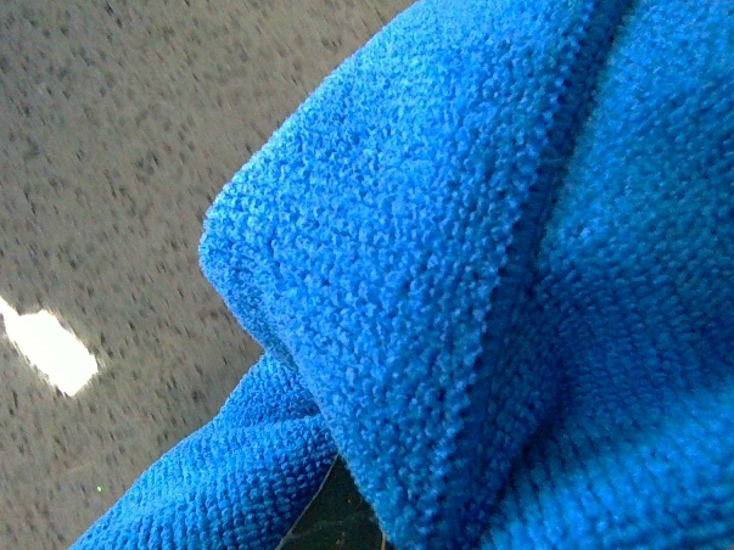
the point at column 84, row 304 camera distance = 148 millimeters
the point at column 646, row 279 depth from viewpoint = 64 millimeters
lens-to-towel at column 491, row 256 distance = 59 millimeters
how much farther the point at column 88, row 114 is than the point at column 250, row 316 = 74 millimeters
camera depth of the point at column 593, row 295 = 64 millimeters
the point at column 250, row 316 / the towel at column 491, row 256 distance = 39 millimeters
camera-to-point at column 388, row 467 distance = 60 millimeters
